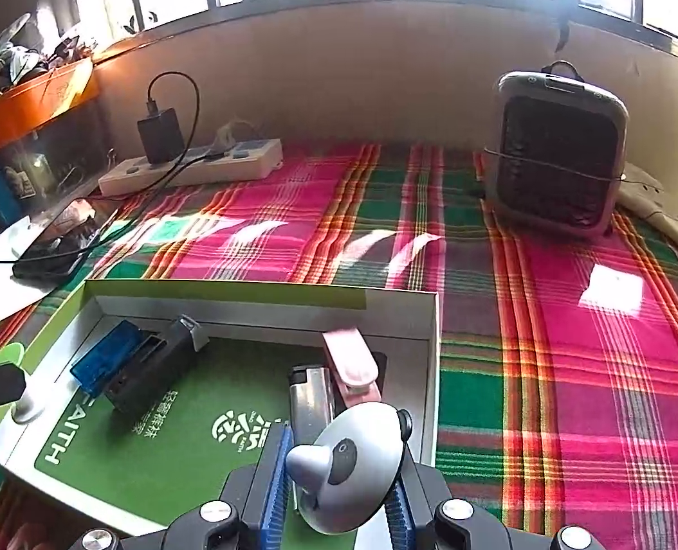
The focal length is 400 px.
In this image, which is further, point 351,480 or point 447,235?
point 447,235

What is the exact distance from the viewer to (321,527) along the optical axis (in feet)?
0.299

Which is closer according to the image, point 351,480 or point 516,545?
point 516,545

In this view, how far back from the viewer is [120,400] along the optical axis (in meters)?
0.177

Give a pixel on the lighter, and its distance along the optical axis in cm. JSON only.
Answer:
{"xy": [309, 400], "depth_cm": 18.2}

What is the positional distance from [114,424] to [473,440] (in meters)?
0.194

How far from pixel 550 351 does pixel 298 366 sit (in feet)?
0.483

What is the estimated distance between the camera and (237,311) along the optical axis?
23.1cm

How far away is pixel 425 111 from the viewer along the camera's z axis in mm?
471

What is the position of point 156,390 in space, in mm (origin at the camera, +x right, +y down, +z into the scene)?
(-101, 62, 196)

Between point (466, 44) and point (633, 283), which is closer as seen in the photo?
point (633, 283)

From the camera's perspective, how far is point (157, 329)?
24.5cm

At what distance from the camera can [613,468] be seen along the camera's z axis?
0.144 meters

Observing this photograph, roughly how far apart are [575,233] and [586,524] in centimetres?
24.5

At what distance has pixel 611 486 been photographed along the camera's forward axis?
5.38 inches

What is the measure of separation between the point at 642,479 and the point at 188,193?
48.3 cm

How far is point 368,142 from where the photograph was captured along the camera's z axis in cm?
50.8

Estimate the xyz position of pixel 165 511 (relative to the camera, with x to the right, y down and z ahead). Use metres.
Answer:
(-0.081, 0.106, 0.146)
